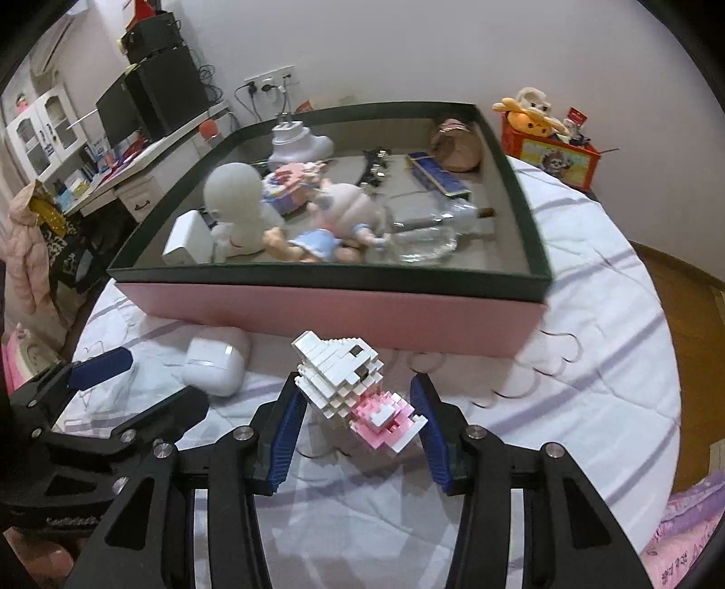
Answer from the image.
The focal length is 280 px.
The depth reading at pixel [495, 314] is 10.1 cm.
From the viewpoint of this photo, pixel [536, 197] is 18.8 cm away.
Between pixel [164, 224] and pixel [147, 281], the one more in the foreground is pixel [147, 281].
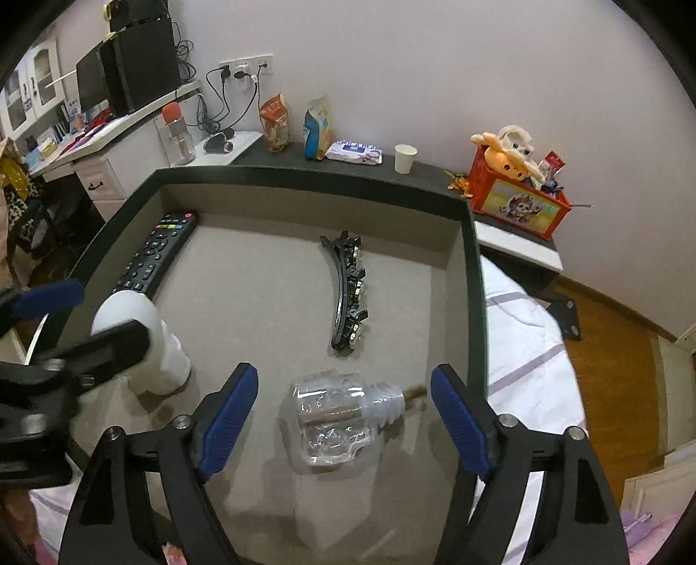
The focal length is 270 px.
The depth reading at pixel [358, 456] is 12.9 cm.
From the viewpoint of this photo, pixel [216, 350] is 15.9 cm away.
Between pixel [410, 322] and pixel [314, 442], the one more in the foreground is pixel [314, 442].
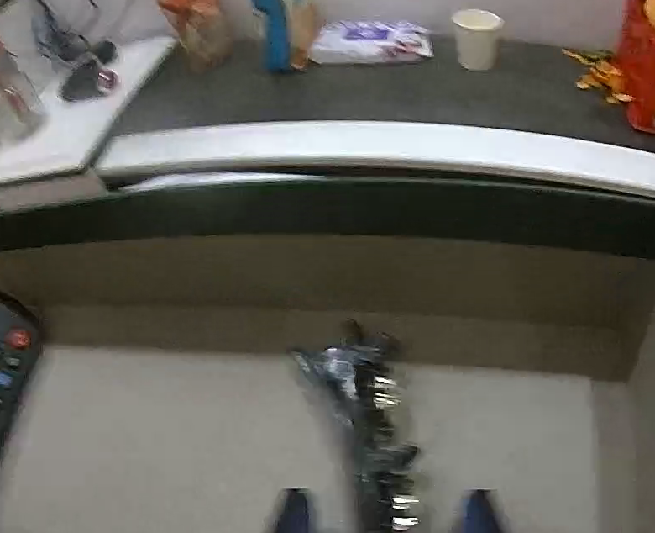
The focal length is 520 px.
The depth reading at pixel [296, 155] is 70.2 cm.
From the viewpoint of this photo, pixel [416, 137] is 68.8 cm away.
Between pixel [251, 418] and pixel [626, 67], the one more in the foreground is pixel [251, 418].
